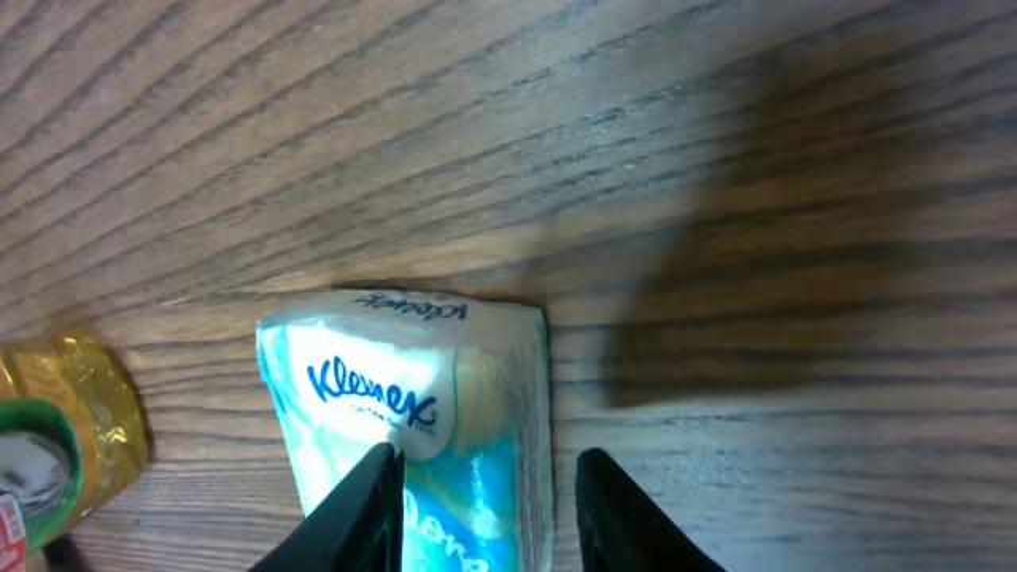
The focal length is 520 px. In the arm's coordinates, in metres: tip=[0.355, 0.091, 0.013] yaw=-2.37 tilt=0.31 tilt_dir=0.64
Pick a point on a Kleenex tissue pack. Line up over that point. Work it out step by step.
Kleenex tissue pack: at (404, 367)
Going straight down, the gripper lands at: (502, 472)
Gap right in the image: about -0.018 m
Gap up in the image: about 0.020 m
Image right, in the arm's axes = (cos(yaw), sin(yaw)) = (cos(-2.37), sin(-2.37)) = (-0.717, -0.697)
Image up, in the arm's axes = (-sin(yaw), cos(yaw)) = (0.697, -0.717)
Move = gap right * image right + gap up * image up = -0.018 * (-0.717, -0.697) + 0.020 * (0.697, -0.717) = (0.027, -0.002) m
New position = tip + move = (0.355, 0.091) + (0.027, -0.002) = (0.382, 0.089) m
Length of the move = sqrt(0.027^2 + (-0.002)^2) = 0.027 m
Lined up before moving (within 0.02 m)? 0.027 >= 0.02, so no
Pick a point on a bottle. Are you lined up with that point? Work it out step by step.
Bottle: at (75, 452)
Going straight down, the gripper lands at: (502, 472)
Gap right in the image: about -0.131 m
Gap up in the image: about -0.033 m (measured parallel to the ground, though from here the point appears above the landing spot)
Image right, in the arm's axes = (cos(yaw), sin(yaw)) = (cos(-2.37), sin(-2.37)) = (-0.717, -0.697)
Image up, in the arm's axes = (-sin(yaw), cos(yaw)) = (0.697, -0.717)
Move = gap right * image right + gap up * image up = -0.131 * (-0.717, -0.697) + (-0.033) * (0.697, -0.717) = (0.071, 0.115) m
New position = tip + move = (0.355, 0.091) + (0.071, 0.115) = (0.426, 0.206) m
Length of the move = sqrt(0.071^2 + 0.115^2) = 0.135 m
Lined up (within 0.02 m)? 0.135 >= 0.02, so no
